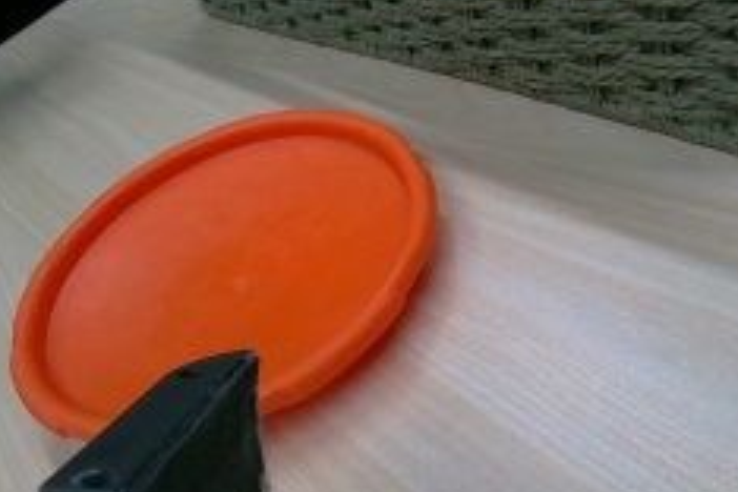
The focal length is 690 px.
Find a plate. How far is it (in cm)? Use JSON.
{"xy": [228, 269], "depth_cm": 25.3}
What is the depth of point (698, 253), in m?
0.189
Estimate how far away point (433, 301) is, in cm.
21.3
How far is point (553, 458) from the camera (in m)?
0.166
